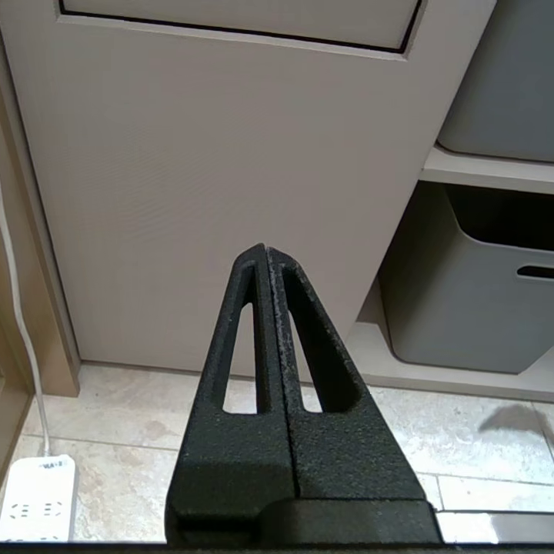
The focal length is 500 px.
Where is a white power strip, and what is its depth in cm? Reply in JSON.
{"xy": [39, 493], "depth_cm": 69.7}
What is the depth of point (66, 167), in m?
0.56
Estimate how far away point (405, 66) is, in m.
0.44
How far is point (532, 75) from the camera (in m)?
0.46
